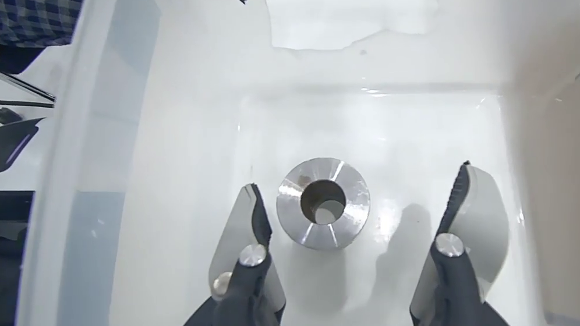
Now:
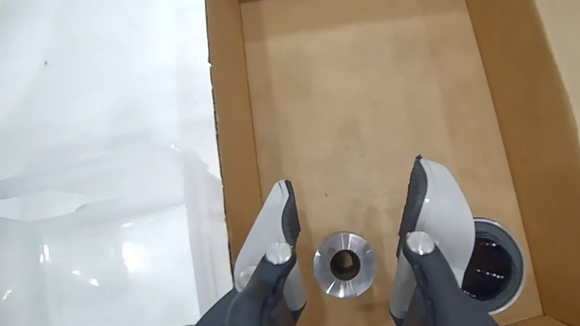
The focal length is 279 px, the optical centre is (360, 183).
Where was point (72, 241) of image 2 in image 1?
[280, 107]
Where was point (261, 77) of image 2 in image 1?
out of view
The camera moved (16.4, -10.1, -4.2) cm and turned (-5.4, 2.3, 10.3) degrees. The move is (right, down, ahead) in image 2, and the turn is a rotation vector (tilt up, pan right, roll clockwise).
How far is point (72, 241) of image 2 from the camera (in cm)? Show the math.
Match in image 1: (280, 107)
Lens distortion: too large to triangulate
Estimated depth ≈ 21.2 cm
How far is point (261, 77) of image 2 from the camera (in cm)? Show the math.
Match in image 1: out of view, so can't triangulate
Estimated depth ≈ 23.0 cm
